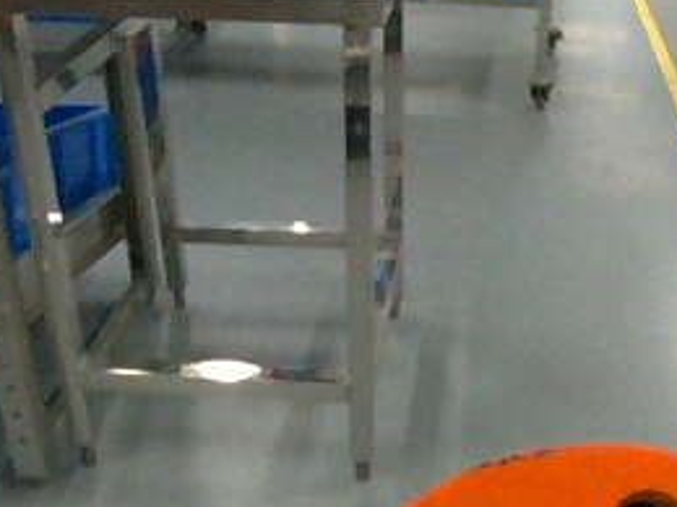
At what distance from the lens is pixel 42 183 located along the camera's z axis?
158.0cm

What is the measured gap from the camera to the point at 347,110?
146.1 cm

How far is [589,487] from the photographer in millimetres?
69

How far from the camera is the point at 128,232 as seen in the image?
7.363 ft

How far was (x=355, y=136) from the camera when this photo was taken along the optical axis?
58.20 inches

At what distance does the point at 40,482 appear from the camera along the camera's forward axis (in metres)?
1.756
